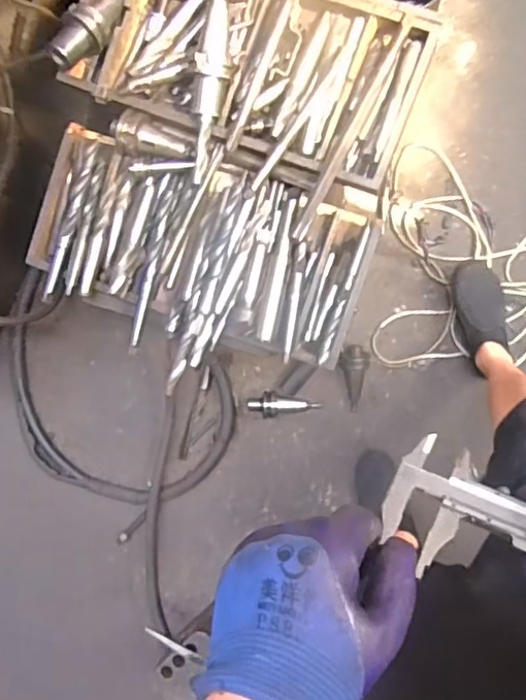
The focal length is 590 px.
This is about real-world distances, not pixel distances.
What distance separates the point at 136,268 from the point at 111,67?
0.913 feet

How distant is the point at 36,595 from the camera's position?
1534 millimetres

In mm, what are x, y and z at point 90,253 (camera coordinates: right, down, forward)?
(-242, -136, 831)

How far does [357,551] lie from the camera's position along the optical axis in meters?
0.324

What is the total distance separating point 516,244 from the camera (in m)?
1.128

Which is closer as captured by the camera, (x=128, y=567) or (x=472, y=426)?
(x=472, y=426)

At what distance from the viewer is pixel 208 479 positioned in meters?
1.279

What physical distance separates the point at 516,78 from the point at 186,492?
1.069 meters

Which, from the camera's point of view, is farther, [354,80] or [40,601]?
[40,601]

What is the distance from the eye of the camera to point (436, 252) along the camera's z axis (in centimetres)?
116.4

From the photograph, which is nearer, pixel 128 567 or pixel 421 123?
pixel 421 123

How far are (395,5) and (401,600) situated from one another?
2.269ft

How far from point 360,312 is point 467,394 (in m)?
0.273

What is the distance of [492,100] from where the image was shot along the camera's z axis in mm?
1129

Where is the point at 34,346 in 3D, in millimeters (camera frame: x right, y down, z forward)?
(-513, -7, 1336)

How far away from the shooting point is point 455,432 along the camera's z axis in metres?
1.201

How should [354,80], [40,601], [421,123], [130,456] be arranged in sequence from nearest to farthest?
[354,80] < [421,123] < [130,456] < [40,601]

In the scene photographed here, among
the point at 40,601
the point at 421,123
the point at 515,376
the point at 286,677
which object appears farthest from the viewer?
the point at 40,601

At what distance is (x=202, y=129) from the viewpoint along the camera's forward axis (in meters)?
0.760

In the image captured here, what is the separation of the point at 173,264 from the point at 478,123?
71.0 cm

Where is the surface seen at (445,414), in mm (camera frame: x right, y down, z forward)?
(375, 134, 1201)

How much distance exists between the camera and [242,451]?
127.1 cm

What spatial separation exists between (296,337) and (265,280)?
3.43 inches
